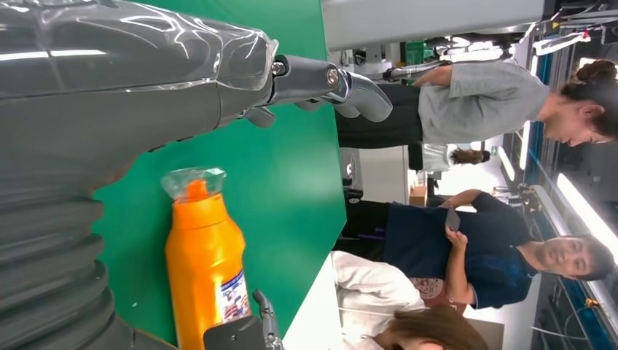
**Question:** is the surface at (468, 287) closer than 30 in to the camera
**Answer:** Nope

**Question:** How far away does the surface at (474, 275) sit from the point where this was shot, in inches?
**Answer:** Roughly 50 in

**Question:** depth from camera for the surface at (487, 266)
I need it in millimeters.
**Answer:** Roughly 1252 mm

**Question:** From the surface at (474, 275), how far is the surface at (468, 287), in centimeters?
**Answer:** Roughly 6 cm

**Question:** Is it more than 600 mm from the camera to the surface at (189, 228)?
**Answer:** Nope

